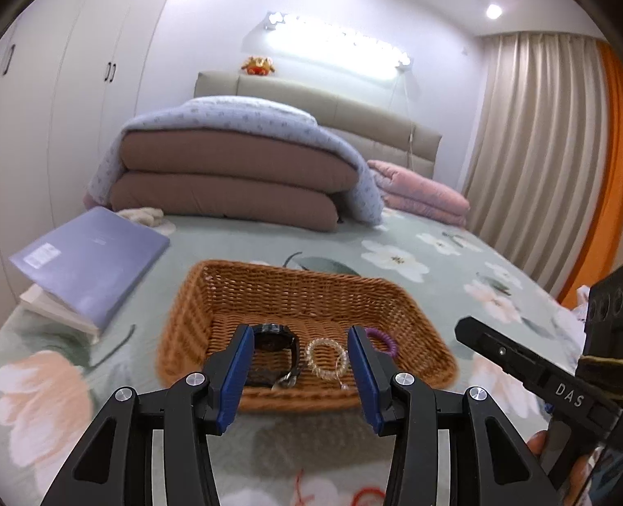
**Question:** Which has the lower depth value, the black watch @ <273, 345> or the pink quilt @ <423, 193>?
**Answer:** black watch

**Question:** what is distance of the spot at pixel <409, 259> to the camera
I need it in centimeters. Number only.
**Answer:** 65.9

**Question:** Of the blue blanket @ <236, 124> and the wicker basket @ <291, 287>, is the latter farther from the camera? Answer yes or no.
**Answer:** no

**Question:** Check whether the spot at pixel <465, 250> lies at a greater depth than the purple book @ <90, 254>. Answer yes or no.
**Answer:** yes

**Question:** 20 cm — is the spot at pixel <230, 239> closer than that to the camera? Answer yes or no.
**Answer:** no

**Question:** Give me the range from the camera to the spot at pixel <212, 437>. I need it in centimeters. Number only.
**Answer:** 16.2

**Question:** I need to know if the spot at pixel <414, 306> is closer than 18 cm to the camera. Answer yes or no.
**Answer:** no

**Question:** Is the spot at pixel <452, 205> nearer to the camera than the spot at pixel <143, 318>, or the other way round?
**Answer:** spot at pixel <143, 318>

